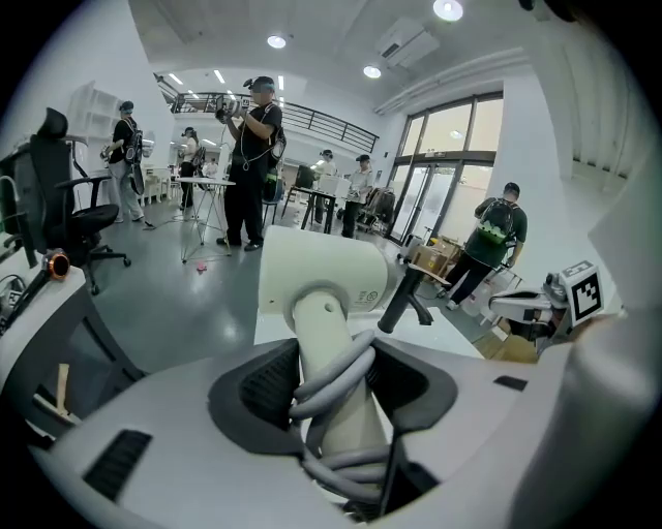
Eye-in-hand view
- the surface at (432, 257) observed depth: 212.2cm
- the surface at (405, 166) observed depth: 401.7cm
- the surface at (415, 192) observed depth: 370.4cm
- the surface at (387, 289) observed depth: 12.3cm
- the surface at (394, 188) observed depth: 442.1cm
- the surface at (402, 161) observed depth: 406.0cm
